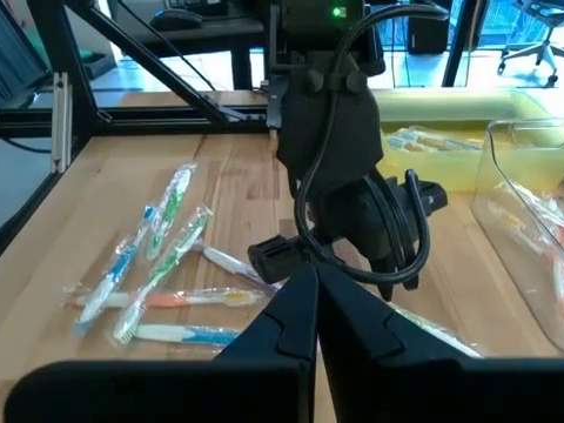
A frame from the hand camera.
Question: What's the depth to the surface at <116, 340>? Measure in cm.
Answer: 34 centimetres.

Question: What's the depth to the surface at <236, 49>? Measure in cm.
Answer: 94 centimetres.

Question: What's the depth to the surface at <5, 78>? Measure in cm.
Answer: 252 centimetres.

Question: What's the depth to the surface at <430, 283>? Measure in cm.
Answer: 39 centimetres.

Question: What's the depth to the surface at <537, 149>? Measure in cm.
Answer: 46 centimetres.

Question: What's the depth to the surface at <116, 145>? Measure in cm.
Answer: 61 centimetres.

